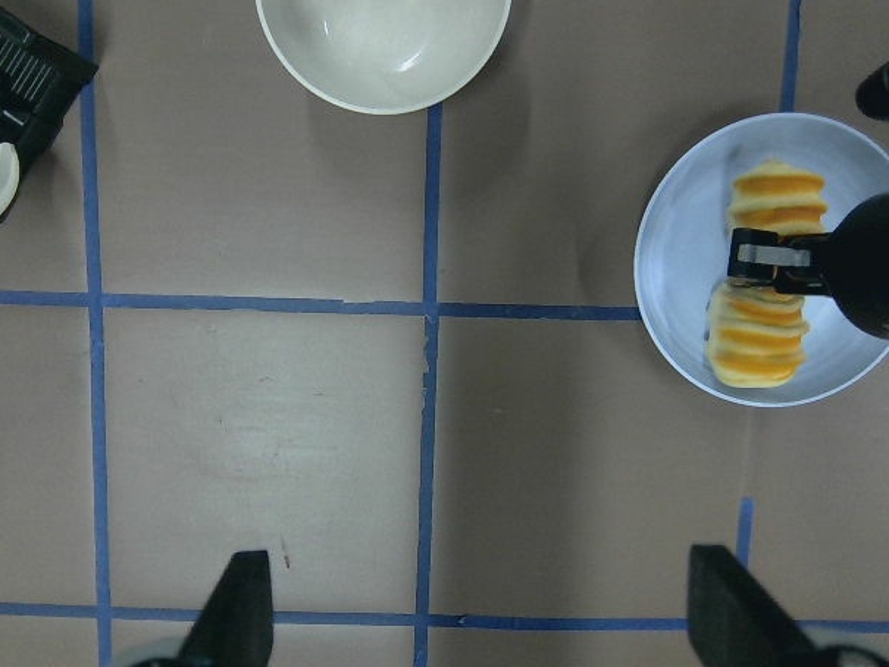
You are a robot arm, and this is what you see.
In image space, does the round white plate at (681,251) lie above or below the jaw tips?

In the image, the round white plate at (681,251) is above the jaw tips.

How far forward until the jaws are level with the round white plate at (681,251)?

Measured along the approach axis, the fingertips are short of the round white plate at (681,251) by 33.5 centimeters.

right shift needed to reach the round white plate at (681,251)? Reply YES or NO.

YES

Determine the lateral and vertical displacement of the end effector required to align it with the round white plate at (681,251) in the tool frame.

The alignment correction needed for the round white plate at (681,251) in the tool frame is 16.8 centimeters to the right and 6.7 centimeters up.

